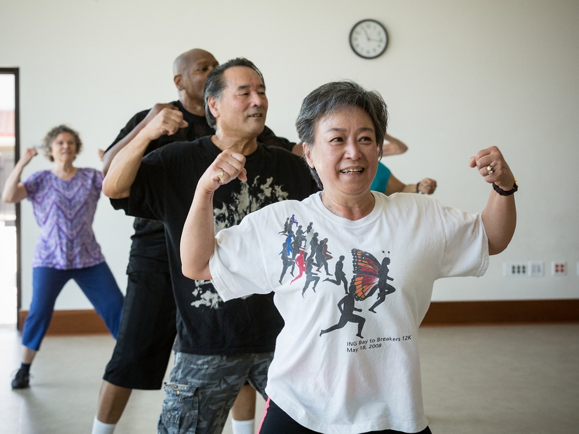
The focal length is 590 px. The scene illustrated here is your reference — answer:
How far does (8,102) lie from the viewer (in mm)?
6115

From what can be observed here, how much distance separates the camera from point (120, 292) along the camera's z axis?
3.65 metres

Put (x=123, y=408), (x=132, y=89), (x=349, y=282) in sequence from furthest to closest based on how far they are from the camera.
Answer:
(x=132, y=89) → (x=123, y=408) → (x=349, y=282)

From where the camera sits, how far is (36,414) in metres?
3.32

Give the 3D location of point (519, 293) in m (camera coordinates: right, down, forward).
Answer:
(2.17, 0.73, 5.57)

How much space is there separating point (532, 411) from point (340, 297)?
2485 millimetres

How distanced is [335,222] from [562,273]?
489cm

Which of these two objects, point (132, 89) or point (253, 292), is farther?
point (132, 89)

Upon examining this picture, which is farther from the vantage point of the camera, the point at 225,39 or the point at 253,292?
the point at 225,39

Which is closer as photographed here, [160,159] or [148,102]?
[160,159]

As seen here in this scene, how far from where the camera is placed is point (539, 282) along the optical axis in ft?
18.3

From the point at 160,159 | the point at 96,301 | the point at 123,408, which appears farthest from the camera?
the point at 96,301

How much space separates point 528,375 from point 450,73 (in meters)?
2.87

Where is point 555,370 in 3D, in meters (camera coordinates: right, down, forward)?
(1.81, 1.04, 4.02)

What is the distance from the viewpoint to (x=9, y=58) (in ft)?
17.1

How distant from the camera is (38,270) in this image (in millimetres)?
3822

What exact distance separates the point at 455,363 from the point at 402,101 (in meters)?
2.46

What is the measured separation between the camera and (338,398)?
133cm

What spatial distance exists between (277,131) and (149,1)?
163 centimetres

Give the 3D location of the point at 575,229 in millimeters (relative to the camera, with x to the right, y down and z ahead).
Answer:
(2714, 123, 5615)

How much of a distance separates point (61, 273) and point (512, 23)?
178 inches

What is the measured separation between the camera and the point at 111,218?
5.31 meters

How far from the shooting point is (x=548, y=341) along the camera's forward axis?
482cm
